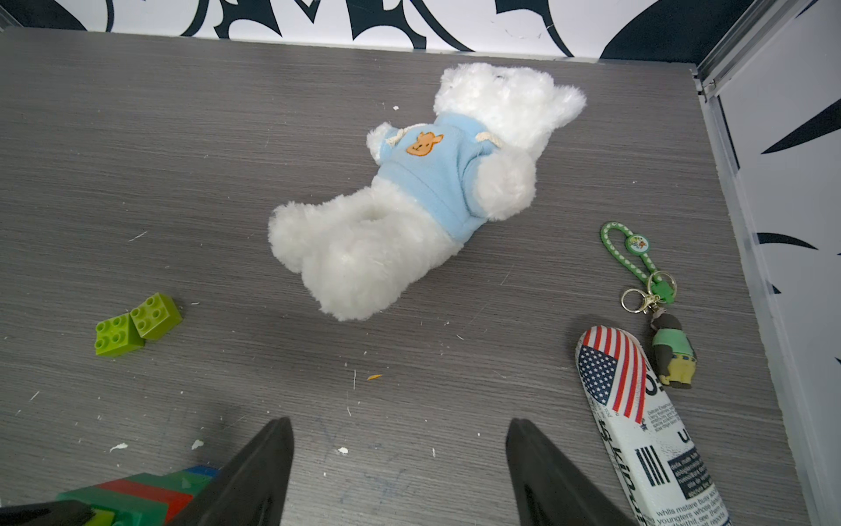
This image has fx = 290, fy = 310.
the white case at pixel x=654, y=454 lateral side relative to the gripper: right
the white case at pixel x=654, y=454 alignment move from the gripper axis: 7.5 in right, 5.2 in down
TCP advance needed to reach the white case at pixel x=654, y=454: 3.1 in
